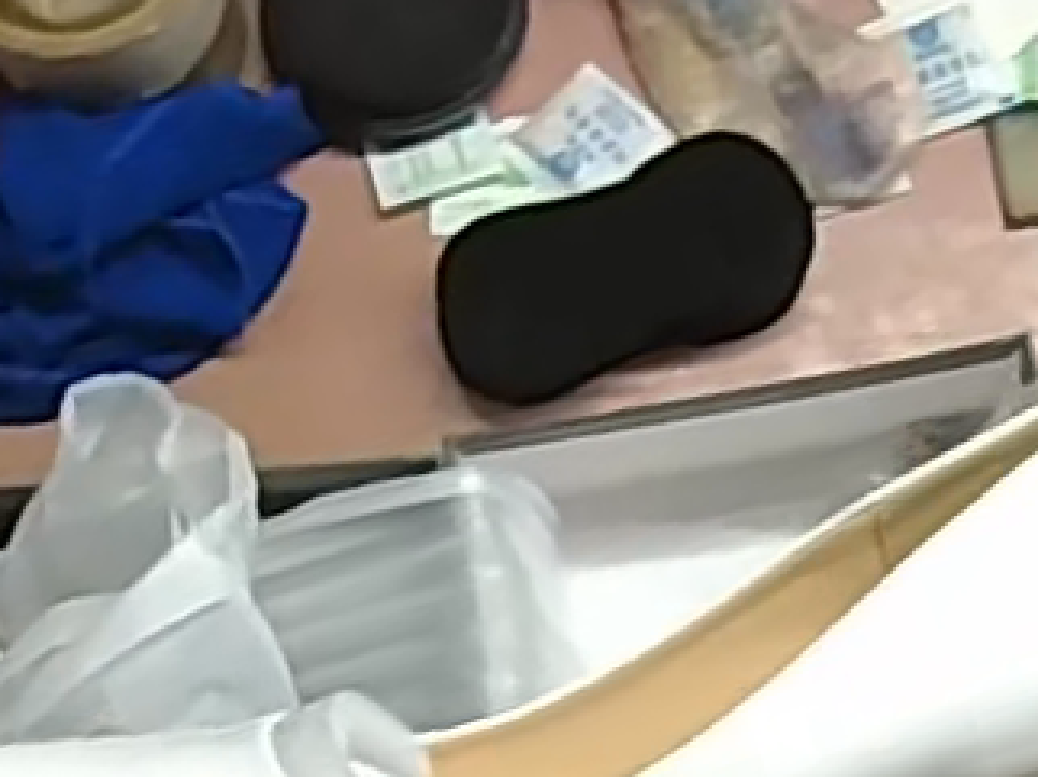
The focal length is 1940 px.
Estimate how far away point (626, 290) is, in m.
0.647
